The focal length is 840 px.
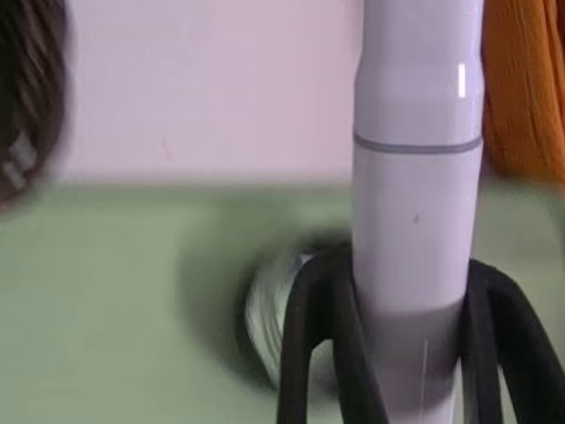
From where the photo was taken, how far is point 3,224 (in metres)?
0.331

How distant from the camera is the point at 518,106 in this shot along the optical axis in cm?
40.1

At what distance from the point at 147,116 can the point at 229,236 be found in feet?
0.201

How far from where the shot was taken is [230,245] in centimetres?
36.9

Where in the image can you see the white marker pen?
(417, 119)

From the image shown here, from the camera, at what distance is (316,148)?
39.9cm

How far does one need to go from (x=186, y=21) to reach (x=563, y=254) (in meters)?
0.232

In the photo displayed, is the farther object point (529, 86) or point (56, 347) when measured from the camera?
point (529, 86)

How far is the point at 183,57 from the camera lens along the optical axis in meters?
0.383

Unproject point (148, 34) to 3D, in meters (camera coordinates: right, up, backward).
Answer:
(-0.057, 0.076, -0.379)

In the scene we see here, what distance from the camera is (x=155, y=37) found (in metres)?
0.380

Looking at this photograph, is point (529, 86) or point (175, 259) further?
point (529, 86)

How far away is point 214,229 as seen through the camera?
367 mm

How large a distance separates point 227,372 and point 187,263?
4.9 centimetres

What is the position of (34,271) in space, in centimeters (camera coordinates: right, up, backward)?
(-9.6, -2.4, -33.1)

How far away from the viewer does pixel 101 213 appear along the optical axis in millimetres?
348

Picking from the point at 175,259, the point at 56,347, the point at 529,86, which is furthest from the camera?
the point at 529,86

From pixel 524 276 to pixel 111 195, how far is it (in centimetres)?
21.9
